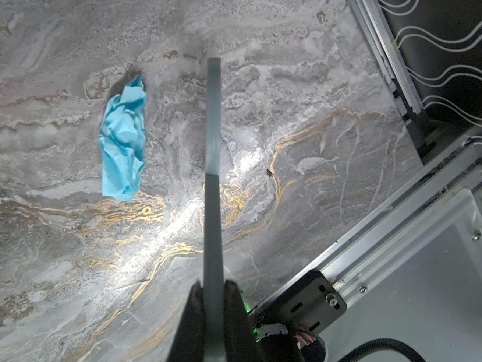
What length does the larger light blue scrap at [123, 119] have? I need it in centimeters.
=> 8.7
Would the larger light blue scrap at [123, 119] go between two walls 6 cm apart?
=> Yes.
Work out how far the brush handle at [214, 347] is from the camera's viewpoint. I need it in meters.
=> 0.072
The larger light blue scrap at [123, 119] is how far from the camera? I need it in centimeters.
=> 19.1
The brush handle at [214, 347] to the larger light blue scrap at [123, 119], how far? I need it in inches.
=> 6.2
